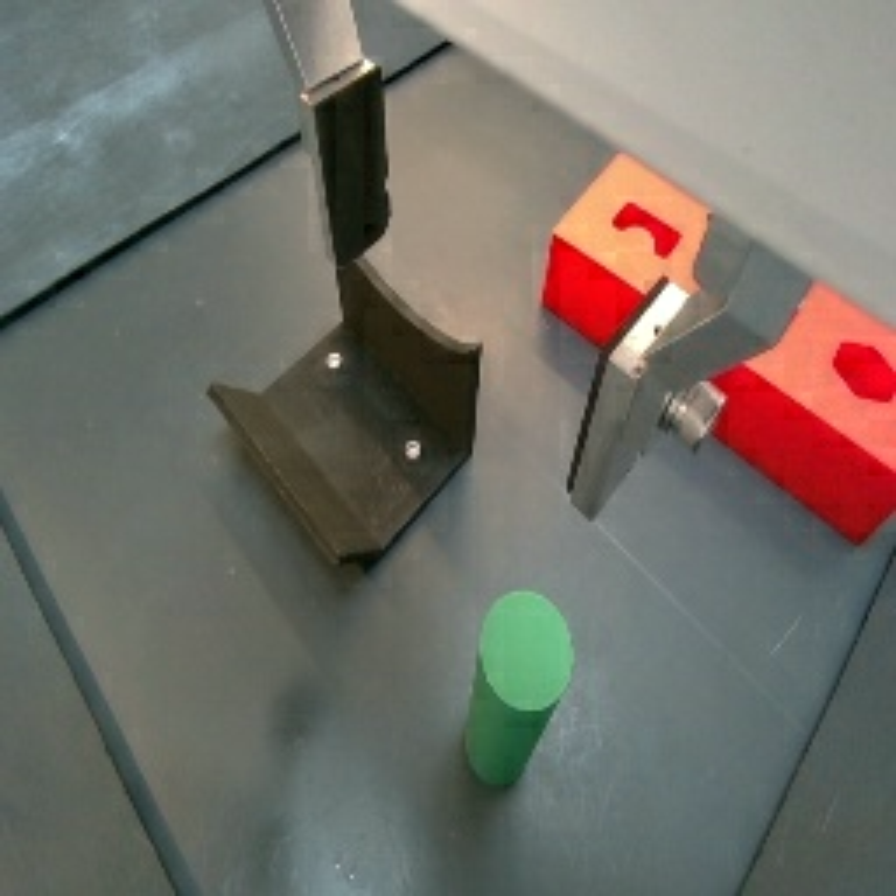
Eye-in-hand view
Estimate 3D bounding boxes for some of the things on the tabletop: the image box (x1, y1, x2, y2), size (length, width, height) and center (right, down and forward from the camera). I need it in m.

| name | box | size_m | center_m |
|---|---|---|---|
| green cylinder | [466, 592, 574, 788] | [0.034, 0.031, 0.099] | [0.026, 0.082, 0.229] |
| black plastic bracket | [210, 262, 483, 564] | [0.119, 0.105, 0.061] | [-0.061, -0.016, 0.319] |

